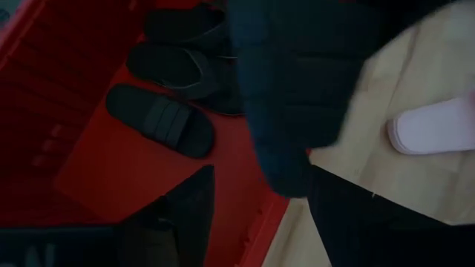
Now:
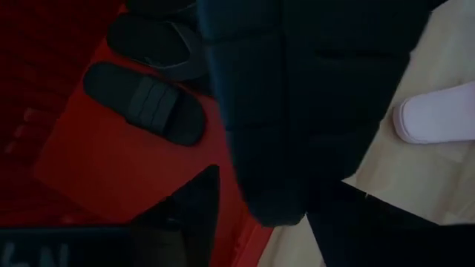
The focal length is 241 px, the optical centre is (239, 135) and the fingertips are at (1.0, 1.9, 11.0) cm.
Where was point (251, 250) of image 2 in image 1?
[260, 241]
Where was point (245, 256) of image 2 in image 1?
[254, 249]
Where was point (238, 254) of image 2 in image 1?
[247, 248]
